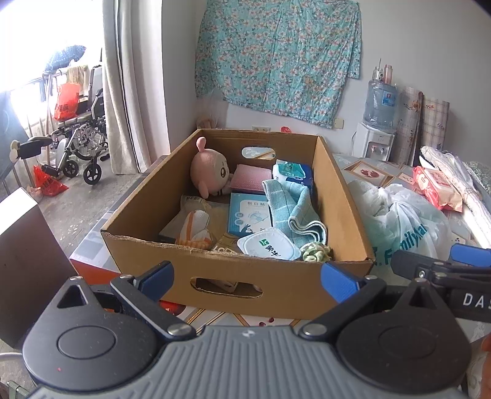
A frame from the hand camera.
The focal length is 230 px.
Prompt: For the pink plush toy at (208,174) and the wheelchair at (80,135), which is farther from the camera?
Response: wheelchair

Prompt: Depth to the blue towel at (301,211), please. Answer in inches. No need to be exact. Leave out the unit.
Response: 14

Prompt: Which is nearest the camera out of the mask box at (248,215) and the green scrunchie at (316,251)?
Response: green scrunchie

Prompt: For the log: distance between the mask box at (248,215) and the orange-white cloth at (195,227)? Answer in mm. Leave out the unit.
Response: 101

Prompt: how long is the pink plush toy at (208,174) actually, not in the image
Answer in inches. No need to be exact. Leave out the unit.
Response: 4

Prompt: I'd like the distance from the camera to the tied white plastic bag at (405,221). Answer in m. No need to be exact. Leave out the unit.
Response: 0.29

